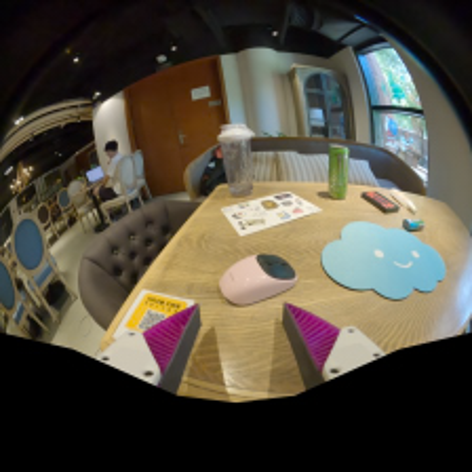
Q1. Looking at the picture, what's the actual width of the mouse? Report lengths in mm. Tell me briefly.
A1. Roughly 58 millimeters.

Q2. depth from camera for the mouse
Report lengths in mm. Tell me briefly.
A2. Somewhere near 227 millimeters.

